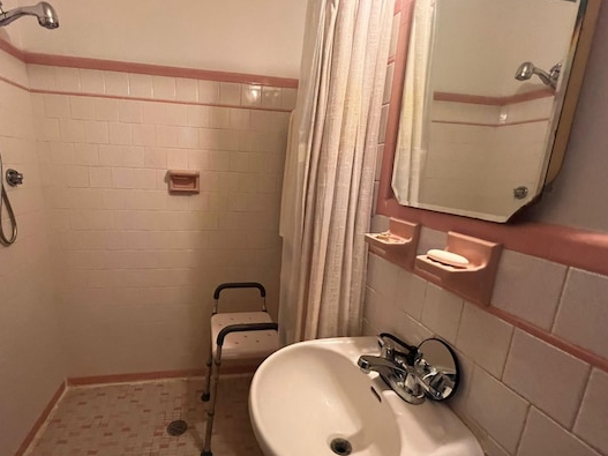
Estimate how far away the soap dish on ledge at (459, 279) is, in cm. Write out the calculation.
Edges: (415, 257), (495, 278)
Real size ≈ 16.4 cm
Apparent size = √((495 - 415)² + (278 - 257)²) = 83 px
Focal length ≈ 300 px
Depth = focal length × real size / apparent size = 300 × 16.4 / 83 = 59.3 cm
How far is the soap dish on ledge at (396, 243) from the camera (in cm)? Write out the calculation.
Edges: (365, 235), (417, 247)
Real size ≈ 14.5 cm
Apparent size = √((417 - 365)² + (247 - 235)²) = 53 px
Depth = focal length × real size / apparent size = 300 × 14.5 / 53 = 82.1 cm
